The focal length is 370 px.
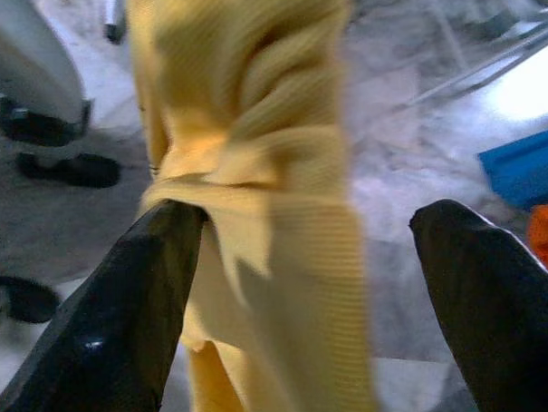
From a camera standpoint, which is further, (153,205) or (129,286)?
(153,205)

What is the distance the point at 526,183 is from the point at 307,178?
1.037 metres

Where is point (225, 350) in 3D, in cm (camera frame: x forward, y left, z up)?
(12.6, 1.6, -4.9)

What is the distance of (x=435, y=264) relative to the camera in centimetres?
8.6

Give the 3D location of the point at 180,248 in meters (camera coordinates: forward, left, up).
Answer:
(0.080, 0.020, -0.009)

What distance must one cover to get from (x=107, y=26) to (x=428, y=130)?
85.7 centimetres

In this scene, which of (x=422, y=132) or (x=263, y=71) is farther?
(x=422, y=132)

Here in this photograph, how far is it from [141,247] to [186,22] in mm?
48

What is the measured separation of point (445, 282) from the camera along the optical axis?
8.2cm

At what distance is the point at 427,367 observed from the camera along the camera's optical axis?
0.898 meters

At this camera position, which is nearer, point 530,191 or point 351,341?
point 351,341

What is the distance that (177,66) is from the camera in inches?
3.44

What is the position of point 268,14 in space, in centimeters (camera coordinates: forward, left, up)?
(7.0, 0.1, 3.7)

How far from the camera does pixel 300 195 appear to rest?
0.256 ft

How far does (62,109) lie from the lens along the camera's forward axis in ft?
1.391

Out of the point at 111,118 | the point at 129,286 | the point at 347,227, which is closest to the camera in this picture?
the point at 129,286

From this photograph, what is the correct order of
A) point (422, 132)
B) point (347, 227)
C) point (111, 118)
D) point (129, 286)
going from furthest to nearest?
point (422, 132), point (111, 118), point (347, 227), point (129, 286)

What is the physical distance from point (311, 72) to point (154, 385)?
0.068 m

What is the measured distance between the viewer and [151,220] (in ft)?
0.262

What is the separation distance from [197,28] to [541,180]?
1059mm

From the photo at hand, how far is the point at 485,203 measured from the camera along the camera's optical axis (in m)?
1.032

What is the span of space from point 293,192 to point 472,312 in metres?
0.043

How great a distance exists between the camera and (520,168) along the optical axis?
89.1 cm
